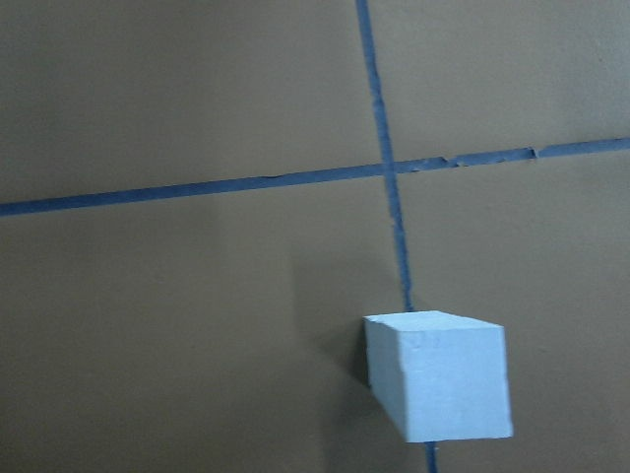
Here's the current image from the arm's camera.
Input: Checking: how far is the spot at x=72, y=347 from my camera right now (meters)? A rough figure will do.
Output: 0.37m
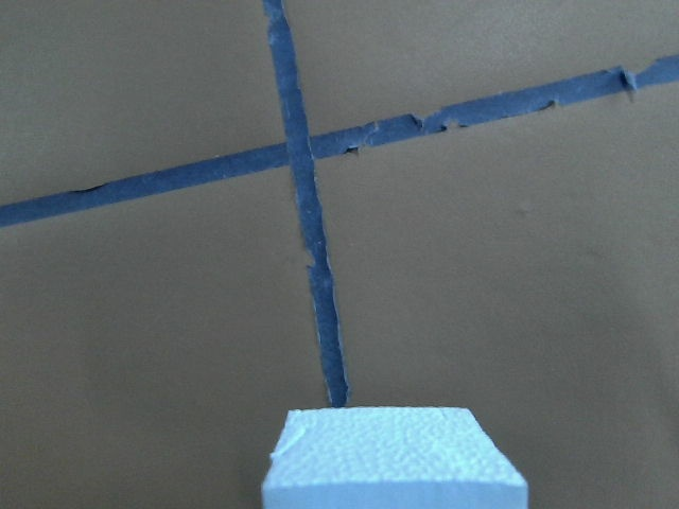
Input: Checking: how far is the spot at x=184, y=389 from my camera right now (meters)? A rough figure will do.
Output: 0.20m
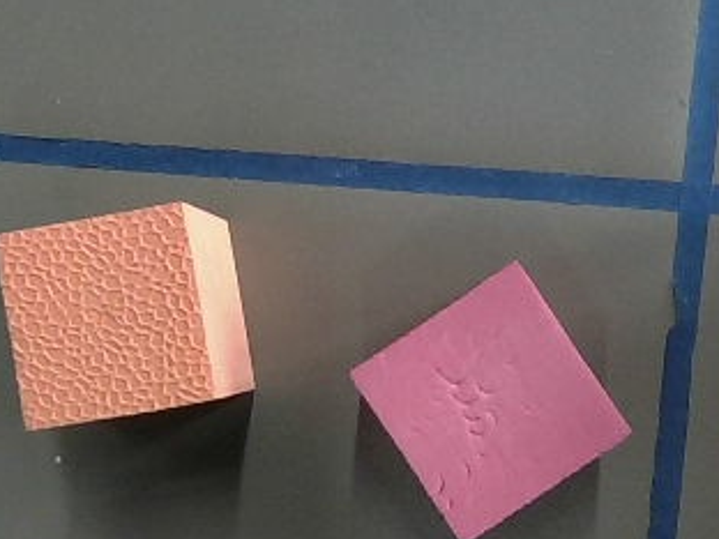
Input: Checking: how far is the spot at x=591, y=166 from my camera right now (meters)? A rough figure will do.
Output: 0.37m
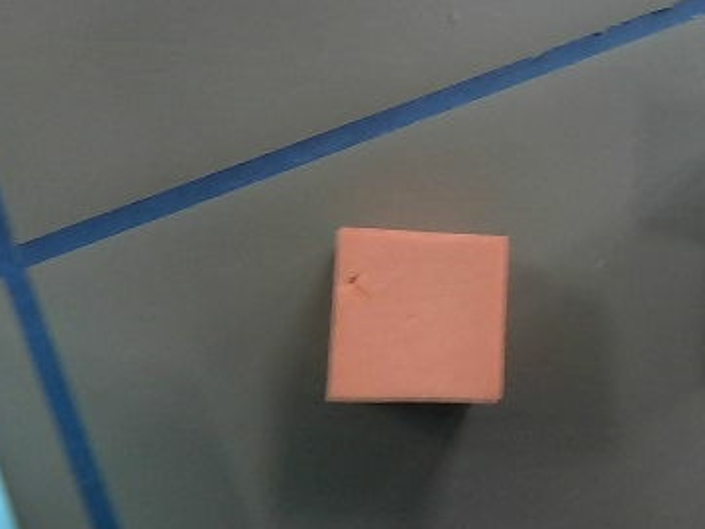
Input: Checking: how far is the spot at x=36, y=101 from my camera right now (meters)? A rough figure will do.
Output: 0.39m
